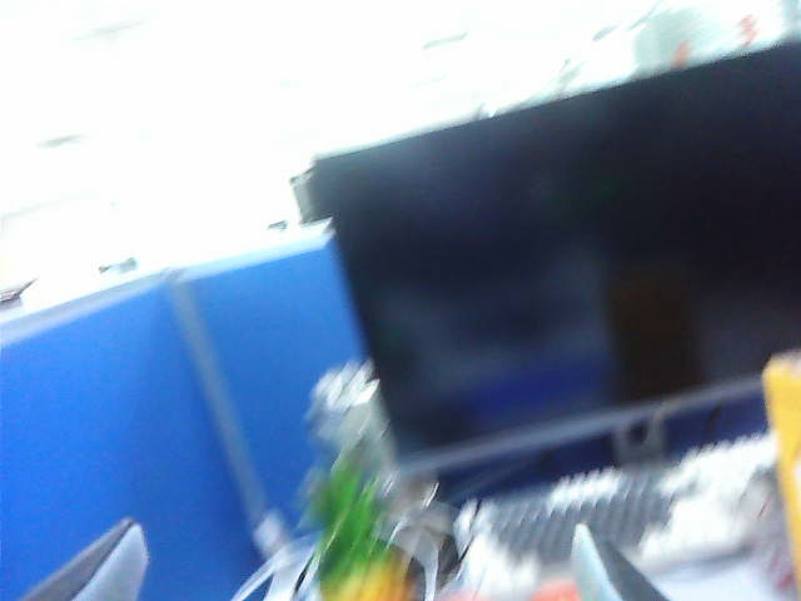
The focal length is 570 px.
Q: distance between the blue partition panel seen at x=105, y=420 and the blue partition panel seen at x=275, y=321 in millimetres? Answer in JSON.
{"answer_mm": 265}

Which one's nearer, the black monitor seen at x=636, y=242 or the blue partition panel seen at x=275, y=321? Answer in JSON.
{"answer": "black monitor"}

